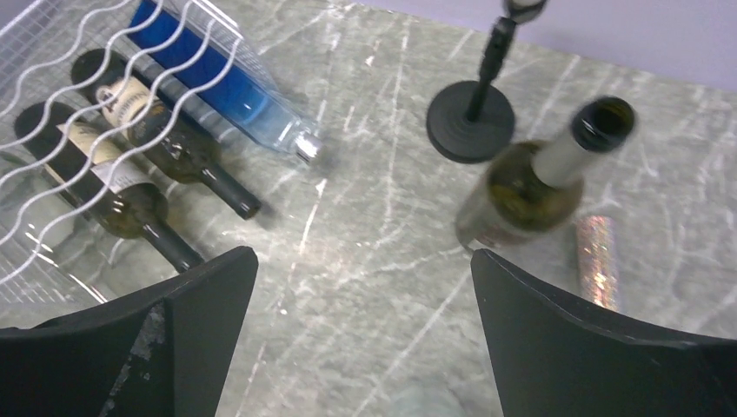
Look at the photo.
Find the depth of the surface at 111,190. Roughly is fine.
About 42 cm
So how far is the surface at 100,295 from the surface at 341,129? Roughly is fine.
About 37 cm
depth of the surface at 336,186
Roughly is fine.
About 49 cm
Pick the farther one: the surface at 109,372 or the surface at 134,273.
The surface at 134,273
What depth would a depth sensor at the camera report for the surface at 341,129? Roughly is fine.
About 51 cm
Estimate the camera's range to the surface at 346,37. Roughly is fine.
About 55 cm
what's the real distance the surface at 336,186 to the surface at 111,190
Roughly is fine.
About 26 cm
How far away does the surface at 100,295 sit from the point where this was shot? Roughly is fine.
About 47 cm
